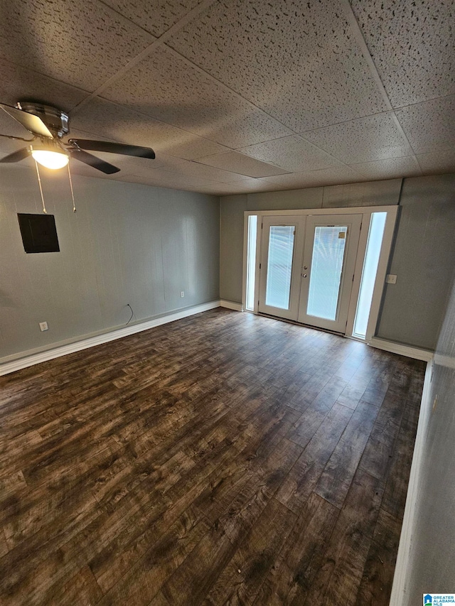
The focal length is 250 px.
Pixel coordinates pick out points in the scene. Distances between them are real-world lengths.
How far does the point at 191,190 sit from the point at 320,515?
15.1 ft

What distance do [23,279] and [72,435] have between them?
2.06 m

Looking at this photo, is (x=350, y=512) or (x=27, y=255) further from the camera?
(x=27, y=255)

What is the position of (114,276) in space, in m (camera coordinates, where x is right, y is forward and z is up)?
(-1.77, 3.86, 0.42)

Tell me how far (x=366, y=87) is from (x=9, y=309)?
12.8ft

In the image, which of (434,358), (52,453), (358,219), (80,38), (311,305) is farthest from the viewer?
(311,305)

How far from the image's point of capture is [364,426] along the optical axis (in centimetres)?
222

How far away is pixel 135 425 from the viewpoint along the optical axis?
2.21 m

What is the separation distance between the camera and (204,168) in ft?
9.35

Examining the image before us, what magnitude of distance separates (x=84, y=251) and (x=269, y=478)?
3499 mm

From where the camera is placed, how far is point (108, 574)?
1.25 metres

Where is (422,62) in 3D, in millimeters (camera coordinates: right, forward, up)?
(798, 1007, 982)

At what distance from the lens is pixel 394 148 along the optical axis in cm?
204

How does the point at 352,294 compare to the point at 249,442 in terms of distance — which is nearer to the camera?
the point at 249,442

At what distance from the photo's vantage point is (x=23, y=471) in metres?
1.78

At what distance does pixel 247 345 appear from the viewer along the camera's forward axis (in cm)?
376

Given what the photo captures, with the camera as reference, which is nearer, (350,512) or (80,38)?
(80,38)

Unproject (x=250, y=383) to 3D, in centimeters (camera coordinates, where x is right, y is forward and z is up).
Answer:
(26, 282, -93)

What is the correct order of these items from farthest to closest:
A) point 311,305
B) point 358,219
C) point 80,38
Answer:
point 311,305, point 358,219, point 80,38

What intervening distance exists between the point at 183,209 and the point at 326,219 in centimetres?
251

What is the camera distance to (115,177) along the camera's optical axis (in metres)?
3.40

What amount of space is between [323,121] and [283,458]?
7.88 ft

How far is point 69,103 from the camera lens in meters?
1.42
